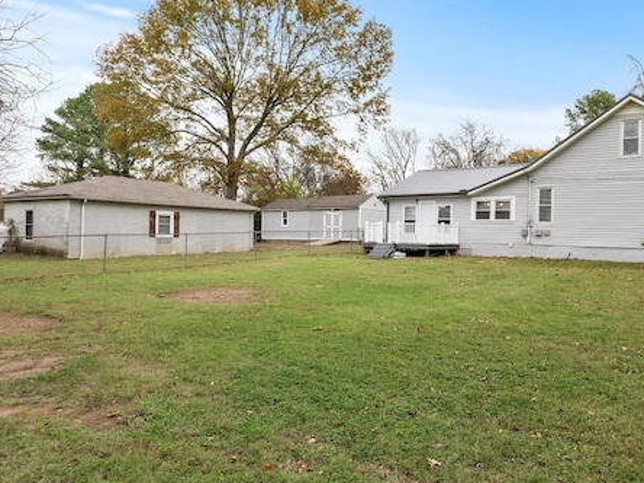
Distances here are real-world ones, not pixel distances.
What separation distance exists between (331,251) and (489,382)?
67.9 feet

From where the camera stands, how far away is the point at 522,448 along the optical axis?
3261 mm

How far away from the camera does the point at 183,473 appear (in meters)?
3.20

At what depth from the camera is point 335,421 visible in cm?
389

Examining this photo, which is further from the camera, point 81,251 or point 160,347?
point 81,251

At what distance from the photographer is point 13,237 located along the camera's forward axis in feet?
72.5

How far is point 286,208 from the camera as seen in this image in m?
39.5

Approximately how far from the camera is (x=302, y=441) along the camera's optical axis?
3.59m

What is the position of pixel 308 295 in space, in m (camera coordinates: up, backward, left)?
(-1.15, -10.07, 0.26)

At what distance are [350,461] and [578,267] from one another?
1377cm

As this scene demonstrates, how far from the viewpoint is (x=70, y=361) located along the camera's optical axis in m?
5.76

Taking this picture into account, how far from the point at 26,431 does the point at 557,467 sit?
13.1 feet

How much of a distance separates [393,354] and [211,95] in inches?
1174

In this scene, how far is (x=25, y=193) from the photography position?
21940 millimetres

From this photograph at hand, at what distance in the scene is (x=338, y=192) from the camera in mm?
51759

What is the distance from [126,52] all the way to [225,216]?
1321cm

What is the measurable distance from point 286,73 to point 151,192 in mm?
13176

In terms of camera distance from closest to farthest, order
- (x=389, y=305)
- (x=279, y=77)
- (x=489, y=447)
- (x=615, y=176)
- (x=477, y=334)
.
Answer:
(x=489, y=447) < (x=477, y=334) < (x=389, y=305) < (x=615, y=176) < (x=279, y=77)

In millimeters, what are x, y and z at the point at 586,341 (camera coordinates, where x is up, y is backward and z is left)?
(-1321, -5744, -3492)

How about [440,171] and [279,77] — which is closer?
[440,171]

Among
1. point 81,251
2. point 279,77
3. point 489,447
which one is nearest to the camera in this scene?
point 489,447

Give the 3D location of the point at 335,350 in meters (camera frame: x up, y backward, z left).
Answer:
(-1.35, -5.77, -0.19)
